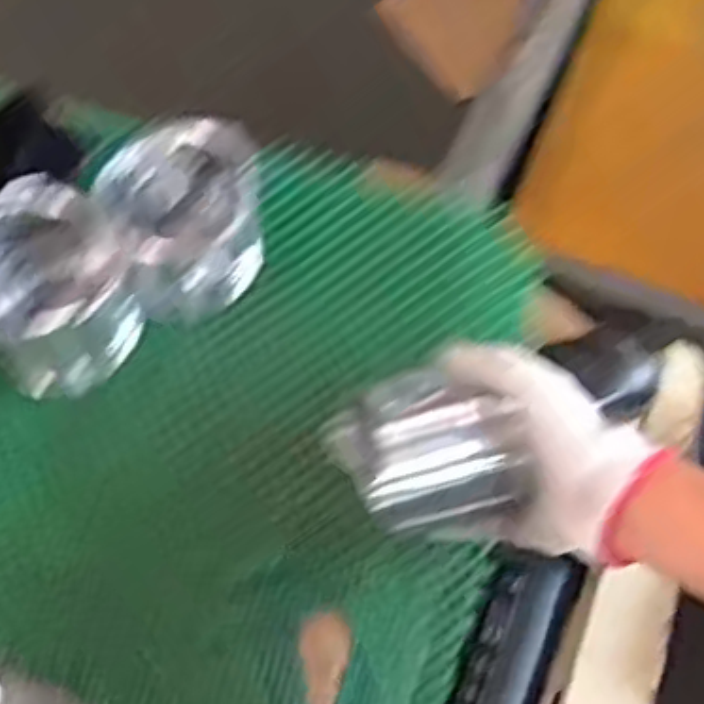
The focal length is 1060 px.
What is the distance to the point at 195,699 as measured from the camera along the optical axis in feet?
1.877

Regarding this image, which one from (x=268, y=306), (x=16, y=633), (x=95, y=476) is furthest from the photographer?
(x=268, y=306)

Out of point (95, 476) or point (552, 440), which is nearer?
point (552, 440)

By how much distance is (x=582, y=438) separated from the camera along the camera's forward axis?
546 millimetres

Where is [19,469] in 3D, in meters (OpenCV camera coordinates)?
(-0.209, 0.074, 0.651)

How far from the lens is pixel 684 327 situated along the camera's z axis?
0.787 m

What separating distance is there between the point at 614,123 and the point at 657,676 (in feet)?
2.603

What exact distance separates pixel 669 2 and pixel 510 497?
33.21 inches

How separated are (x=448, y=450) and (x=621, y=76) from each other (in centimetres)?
83.2

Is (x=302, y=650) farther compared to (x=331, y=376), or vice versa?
(x=331, y=376)

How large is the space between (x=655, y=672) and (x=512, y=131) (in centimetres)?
60.7

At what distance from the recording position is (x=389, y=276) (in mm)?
731

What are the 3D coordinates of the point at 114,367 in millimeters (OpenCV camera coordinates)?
(-154, 11, 684)

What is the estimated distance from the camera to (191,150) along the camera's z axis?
658 millimetres

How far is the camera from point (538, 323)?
0.744 metres

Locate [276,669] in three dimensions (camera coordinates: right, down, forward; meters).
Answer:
(-0.043, 0.182, 0.584)

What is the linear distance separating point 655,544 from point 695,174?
0.897 metres

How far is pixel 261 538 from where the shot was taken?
0.618 m

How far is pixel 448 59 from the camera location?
71.06 inches

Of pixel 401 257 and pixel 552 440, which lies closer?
pixel 552 440

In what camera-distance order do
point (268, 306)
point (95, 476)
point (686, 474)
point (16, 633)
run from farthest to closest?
point (268, 306)
point (95, 476)
point (16, 633)
point (686, 474)

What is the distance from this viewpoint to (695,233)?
4.361 ft

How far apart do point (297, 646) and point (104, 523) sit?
5.44 inches
